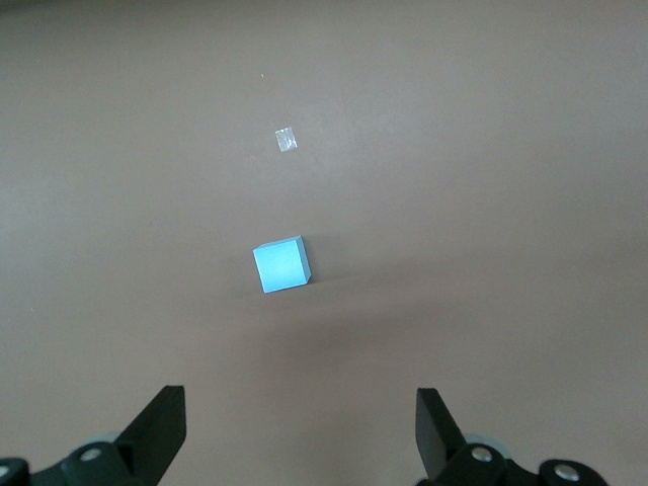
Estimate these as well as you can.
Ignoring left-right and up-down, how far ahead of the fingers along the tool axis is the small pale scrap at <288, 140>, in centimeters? approx. 40.2 centimeters
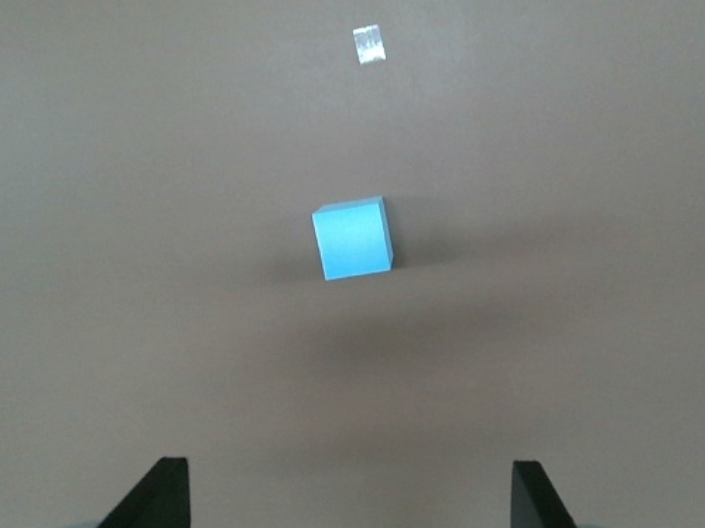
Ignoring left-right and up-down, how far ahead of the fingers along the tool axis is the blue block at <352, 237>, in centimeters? approx. 32.1 centimeters
